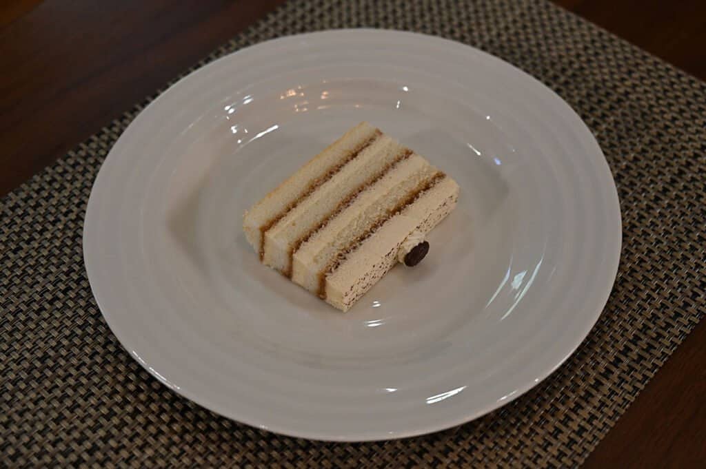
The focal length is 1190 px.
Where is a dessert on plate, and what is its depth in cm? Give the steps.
Position in the image: (351, 215)
Opposite edges: (262, 259), (440, 171)
Size in the image = √((440 − 262)² + (259 − 171)²) = 199 px
Real size ≈ 9.8 cm
Depth = focal length × real size ÷ size in the image = 1190 × 9.8 ÷ 199 = 58.6 cm
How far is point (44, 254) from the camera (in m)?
0.600
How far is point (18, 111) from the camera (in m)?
0.663
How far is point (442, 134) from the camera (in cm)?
64.0
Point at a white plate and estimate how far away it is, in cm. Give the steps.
Position in the image: (409, 317)
Opposite edges: (83, 245), (617, 228)
Size in the image = √((617 − 83)² + (245 − 228)²) = 534 px
Real size ≈ 26.1 cm
Depth = focal length × real size ÷ size in the image = 1190 × 26.1 ÷ 534 = 58.2 cm
